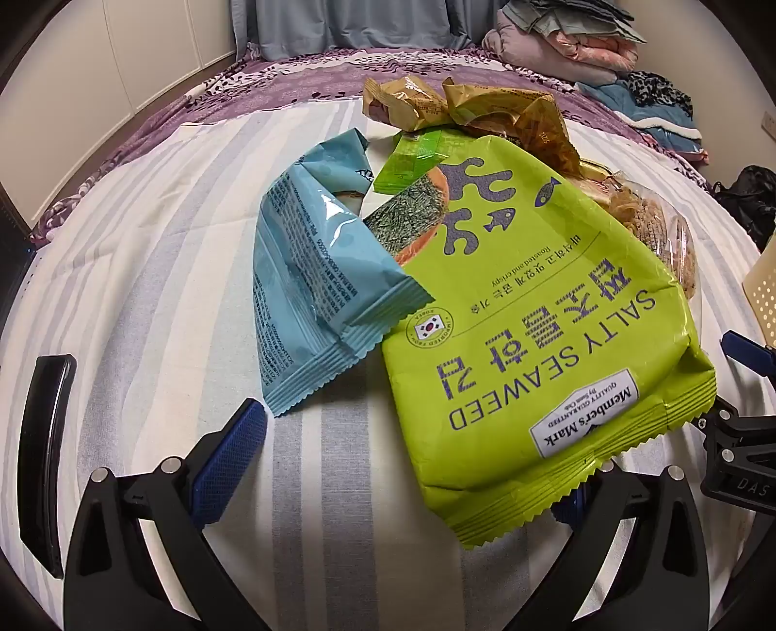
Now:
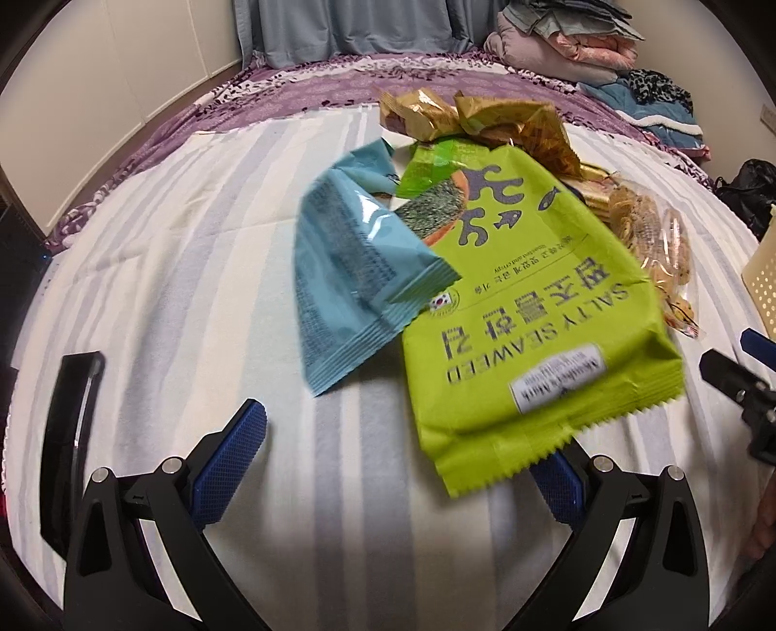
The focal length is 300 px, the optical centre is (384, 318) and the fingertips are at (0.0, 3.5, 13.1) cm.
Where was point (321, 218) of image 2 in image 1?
[279, 220]
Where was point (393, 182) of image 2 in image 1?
[365, 179]
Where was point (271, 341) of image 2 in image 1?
[233, 353]
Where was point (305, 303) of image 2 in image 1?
[264, 316]
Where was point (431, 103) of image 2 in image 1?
[417, 89]
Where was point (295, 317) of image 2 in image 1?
[255, 329]
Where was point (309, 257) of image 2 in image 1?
[267, 263]
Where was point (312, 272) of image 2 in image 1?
[270, 281]
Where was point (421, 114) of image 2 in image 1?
[405, 102]
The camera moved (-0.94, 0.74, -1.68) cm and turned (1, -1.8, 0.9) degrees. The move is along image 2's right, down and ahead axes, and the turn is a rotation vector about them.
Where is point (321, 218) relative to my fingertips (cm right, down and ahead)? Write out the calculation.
In image 1: (279, 220)
Lens distortion: too large to triangulate
Estimated depth ≈ 13.7 cm
Right of the camera ≈ -3.1 cm
Down from the camera ≈ -4.8 cm
Offset = (right, down, depth) - fingertips = (-3.1, -4.8, 13.7) - (0.0, 3.5, 13.1) = (-3.1, -8.3, 0.6) cm
Is that point where the fingertips would close? no
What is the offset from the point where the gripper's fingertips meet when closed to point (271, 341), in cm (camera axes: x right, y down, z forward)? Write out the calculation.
In image 1: (233, 353)
Lens distortion: too large to triangulate
Estimated depth ≈ 14.7 cm
Right of the camera ≈ -5.9 cm
Down from the camera ≈ 1.2 cm
Offset = (right, down, depth) - fingertips = (-5.9, 1.2, 14.7) - (0.0, 3.5, 13.1) = (-5.9, -2.3, 1.6) cm
Is that point where the fingertips would close? no
